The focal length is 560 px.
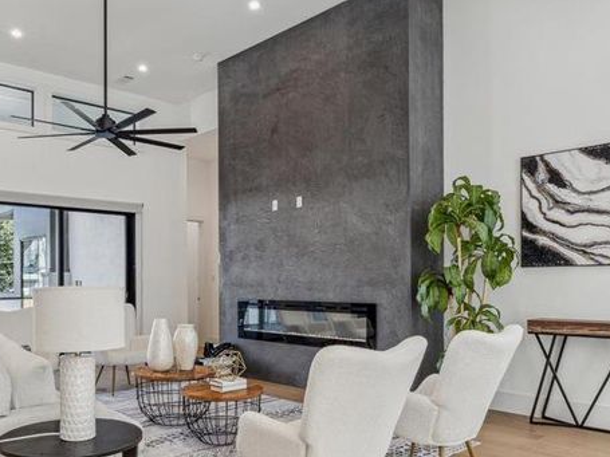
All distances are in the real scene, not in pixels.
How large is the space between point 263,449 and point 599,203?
3583mm

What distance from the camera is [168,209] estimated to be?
8.22 meters

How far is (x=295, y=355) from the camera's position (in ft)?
19.8

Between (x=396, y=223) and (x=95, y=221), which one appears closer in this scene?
(x=396, y=223)

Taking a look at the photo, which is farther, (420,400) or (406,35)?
(406,35)

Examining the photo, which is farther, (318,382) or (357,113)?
(357,113)

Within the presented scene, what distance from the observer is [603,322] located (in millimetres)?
4604

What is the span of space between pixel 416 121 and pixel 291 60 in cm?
176

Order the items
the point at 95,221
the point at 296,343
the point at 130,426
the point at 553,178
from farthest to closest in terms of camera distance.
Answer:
the point at 95,221 > the point at 296,343 > the point at 553,178 > the point at 130,426

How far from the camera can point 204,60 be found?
710cm

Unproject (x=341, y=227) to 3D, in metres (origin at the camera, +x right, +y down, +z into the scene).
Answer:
(0.33, 0.00, 5.75)

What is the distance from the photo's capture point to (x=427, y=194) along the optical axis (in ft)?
17.9

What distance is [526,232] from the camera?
5216mm

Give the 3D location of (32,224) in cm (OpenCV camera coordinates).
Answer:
(-354, -6, 684)

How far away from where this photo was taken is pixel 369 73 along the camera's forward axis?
18.5ft

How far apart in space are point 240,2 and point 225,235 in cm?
266

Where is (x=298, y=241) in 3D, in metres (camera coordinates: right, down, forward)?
(-0.10, 0.16, 6.15)

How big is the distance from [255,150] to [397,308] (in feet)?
8.69

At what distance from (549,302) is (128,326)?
4.15 meters

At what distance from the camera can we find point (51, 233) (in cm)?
701

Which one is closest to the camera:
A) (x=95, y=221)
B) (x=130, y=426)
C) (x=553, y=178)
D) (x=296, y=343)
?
(x=130, y=426)

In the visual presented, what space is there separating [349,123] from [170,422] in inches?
132

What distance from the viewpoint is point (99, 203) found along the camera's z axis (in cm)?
735
